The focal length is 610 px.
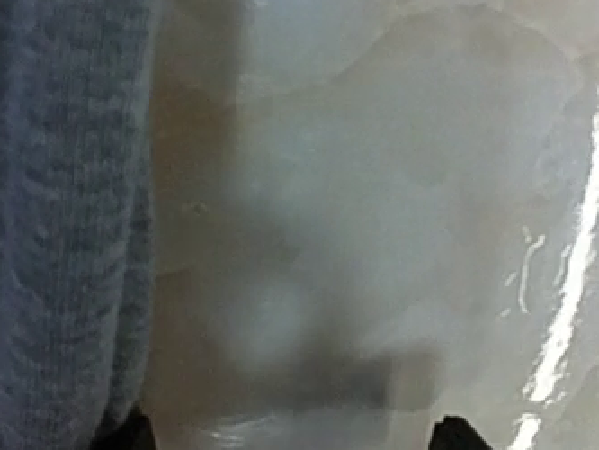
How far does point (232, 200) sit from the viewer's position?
0.087 metres

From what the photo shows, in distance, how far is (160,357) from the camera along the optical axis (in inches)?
3.73

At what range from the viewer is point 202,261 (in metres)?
0.089

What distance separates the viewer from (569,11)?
0.277 ft

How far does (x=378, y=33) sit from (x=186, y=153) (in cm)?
3.1

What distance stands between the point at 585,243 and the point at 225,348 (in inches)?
2.54

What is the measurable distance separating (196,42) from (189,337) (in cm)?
4.5

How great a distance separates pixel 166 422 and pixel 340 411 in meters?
0.030

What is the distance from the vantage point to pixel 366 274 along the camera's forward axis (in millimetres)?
95

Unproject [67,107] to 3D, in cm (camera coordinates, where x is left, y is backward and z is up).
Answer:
(2.6, -6.4, 1.3)

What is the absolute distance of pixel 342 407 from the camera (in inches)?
4.14

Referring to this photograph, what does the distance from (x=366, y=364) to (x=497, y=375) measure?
0.027 m

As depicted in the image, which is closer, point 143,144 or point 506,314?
point 143,144

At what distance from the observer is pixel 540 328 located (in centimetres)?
10.7

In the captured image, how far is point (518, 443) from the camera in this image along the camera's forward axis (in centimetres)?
11.9

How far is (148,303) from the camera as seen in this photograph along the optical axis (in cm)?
8.9

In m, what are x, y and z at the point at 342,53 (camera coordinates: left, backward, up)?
(-0.006, -0.081, 0.023)

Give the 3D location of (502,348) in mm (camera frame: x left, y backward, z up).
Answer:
(-37, -107, -23)

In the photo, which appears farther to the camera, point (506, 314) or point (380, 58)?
point (506, 314)
